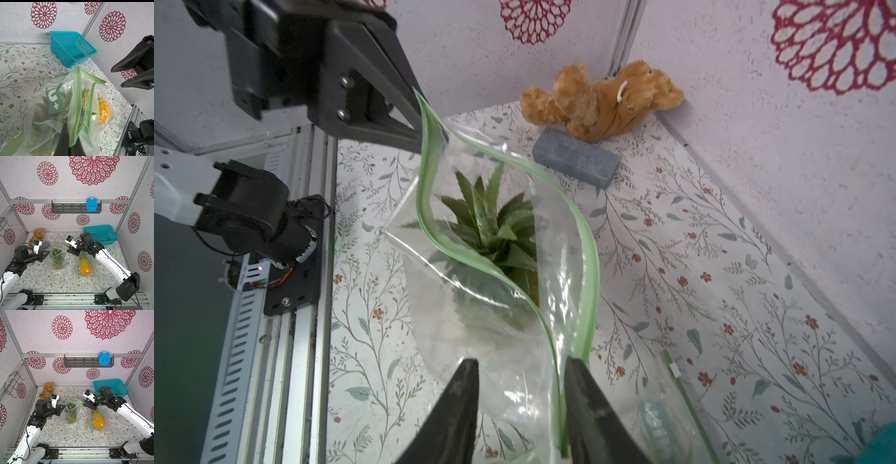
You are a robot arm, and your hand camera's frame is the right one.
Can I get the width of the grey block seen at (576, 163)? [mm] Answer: 71 mm
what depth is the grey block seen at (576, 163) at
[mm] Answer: 495 mm
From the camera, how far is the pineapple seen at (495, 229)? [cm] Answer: 20.1 cm
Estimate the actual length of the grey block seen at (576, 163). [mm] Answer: 163 mm
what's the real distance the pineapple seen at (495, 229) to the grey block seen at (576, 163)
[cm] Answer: 33.9 cm
